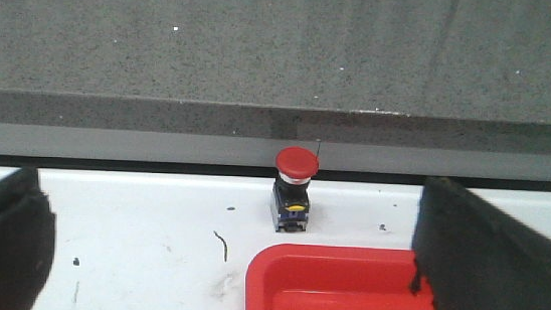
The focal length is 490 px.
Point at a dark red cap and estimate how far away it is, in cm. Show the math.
Pixel: (297, 162)
Opposite edges: (276, 163), (318, 163)
Apparent size = 318 − 276 = 42 px
Real size ≈ 3.7 cm
Depth = focal length × real size ÷ apparent size = 490 × 3.7 ÷ 42 = 43.2 cm
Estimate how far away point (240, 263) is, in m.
0.43
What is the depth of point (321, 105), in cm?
47.7
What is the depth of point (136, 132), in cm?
49.2
